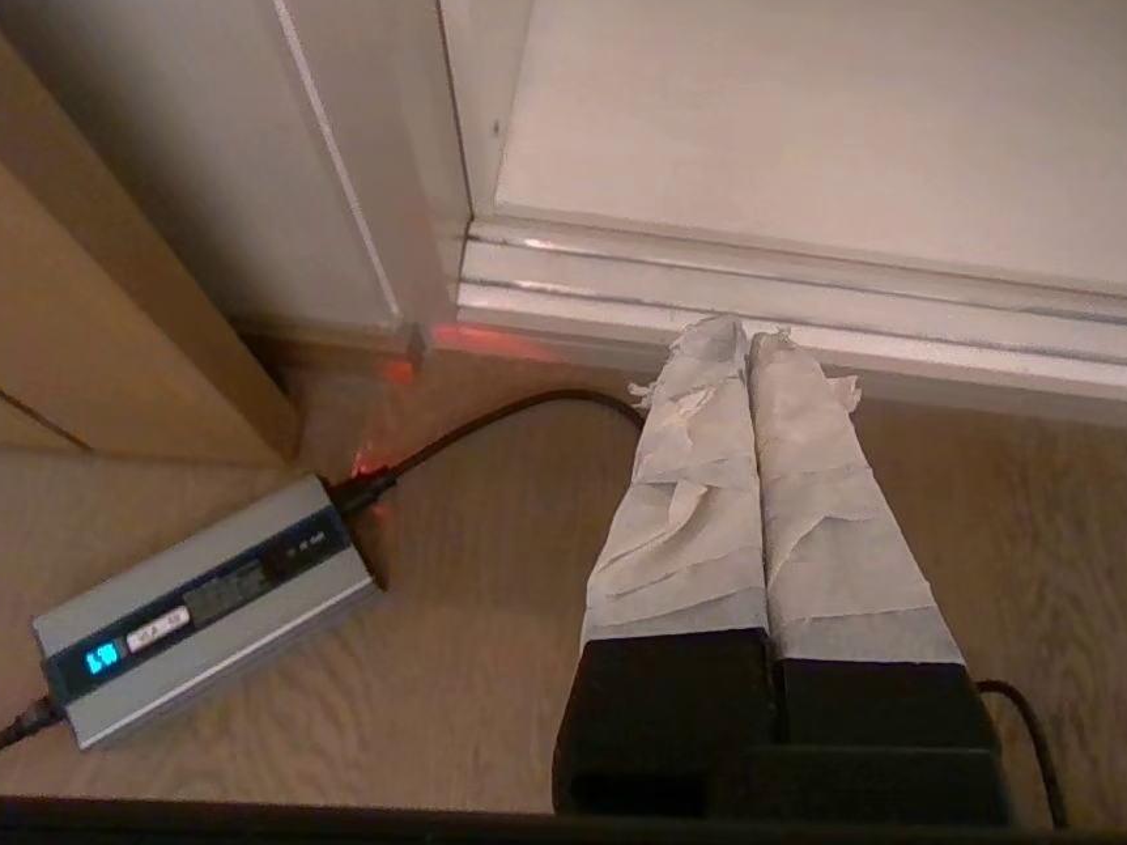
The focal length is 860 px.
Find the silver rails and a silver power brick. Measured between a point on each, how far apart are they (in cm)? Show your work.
Silver rails: pixel (863, 308), depth ≈ 74.2 cm
Silver power brick: pixel (196, 603), depth ≈ 60.5 cm
Gap across the image ≈ 55.5 cm
Depth gap = 74.2 - 60.5 = 13.7 cm
Straight-line distance = √(gap across the image² + depth gap²) = √(55.5² + 13.7²) = 57.2 cm
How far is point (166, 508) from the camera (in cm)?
67.6
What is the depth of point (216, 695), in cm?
62.8
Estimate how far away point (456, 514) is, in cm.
70.0
